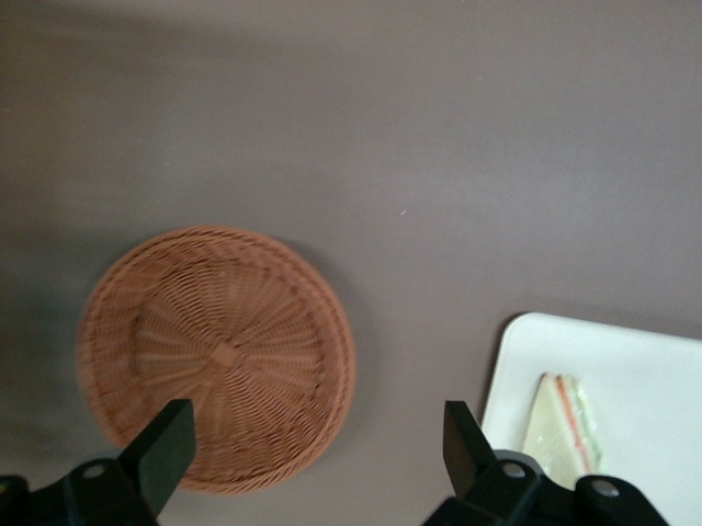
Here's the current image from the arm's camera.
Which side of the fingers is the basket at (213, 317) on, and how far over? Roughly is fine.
Left 14 centimetres
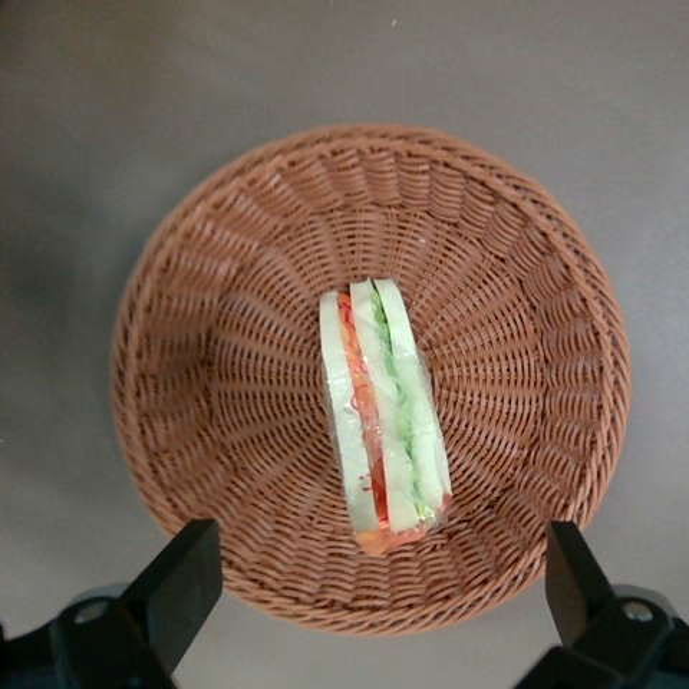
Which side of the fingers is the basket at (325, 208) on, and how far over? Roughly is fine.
Left 5 centimetres
